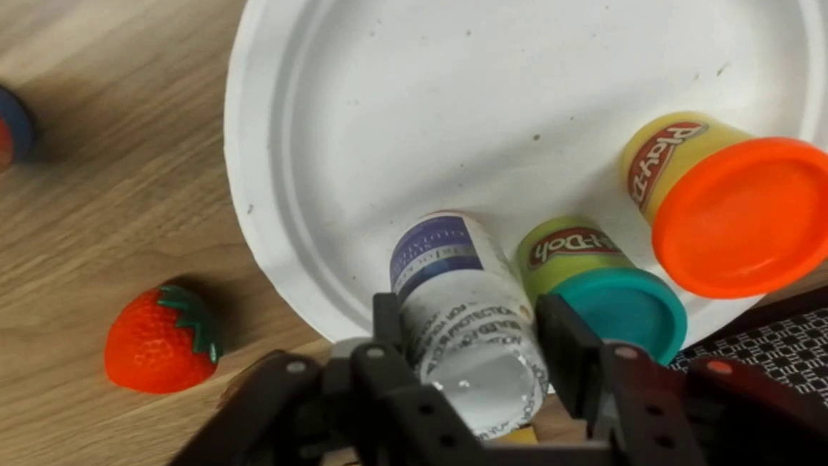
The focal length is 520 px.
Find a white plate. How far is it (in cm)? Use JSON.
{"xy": [472, 102], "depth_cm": 18.9}
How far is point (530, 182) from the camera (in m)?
0.20
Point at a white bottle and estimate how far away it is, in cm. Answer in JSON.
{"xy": [463, 308], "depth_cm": 14.9}
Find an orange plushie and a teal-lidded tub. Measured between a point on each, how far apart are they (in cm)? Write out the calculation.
Orange plushie: pixel (154, 344), depth ~ 20.6 cm
Teal-lidded tub: pixel (621, 308), depth ~ 17.2 cm
Offset across the image ~ 16.9 cm
Depth offset = 20.6 - 17.2 = 3.4 cm
Total distance = sqrt(offset across the image**2 + depth offset**2) = sqrt(16.9**2 + 3.4**2) = 17.2 cm
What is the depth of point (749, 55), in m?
0.18
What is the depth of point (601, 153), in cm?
19.7
